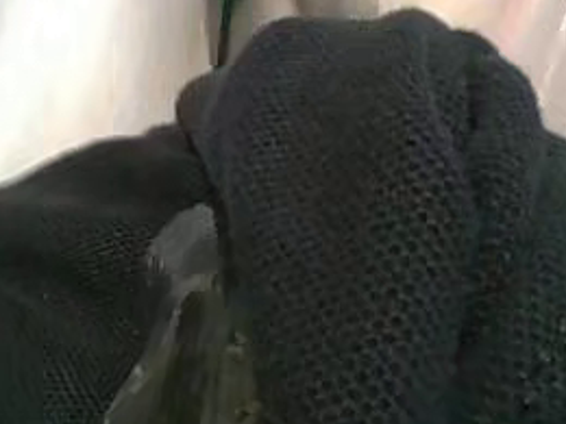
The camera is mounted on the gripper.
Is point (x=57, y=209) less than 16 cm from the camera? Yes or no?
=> Yes
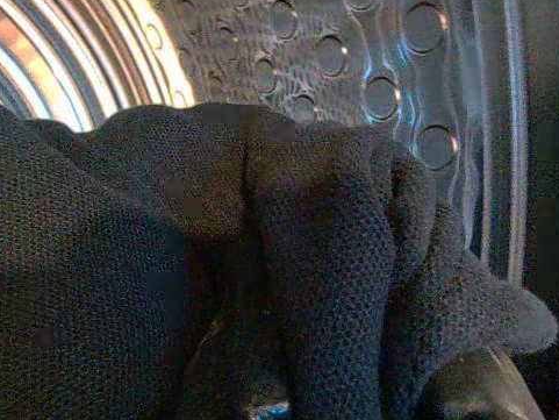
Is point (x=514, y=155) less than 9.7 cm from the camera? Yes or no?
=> No
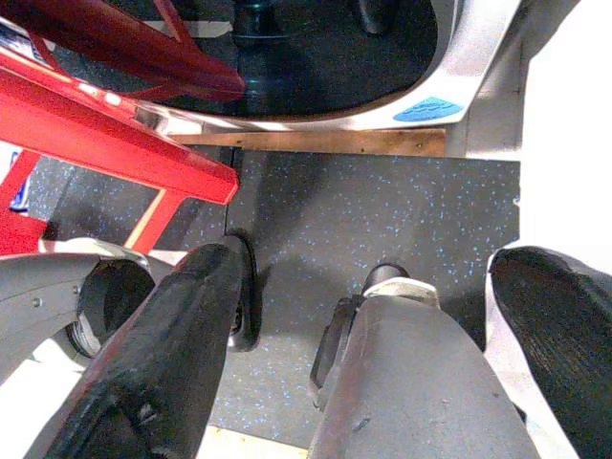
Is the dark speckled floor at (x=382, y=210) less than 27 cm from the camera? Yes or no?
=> No
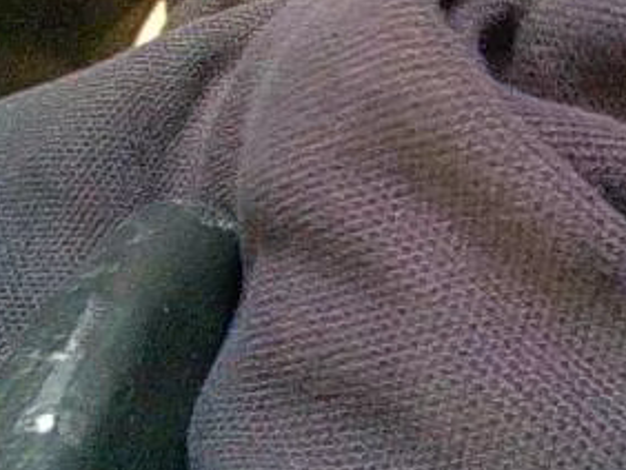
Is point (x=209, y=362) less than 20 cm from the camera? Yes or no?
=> Yes
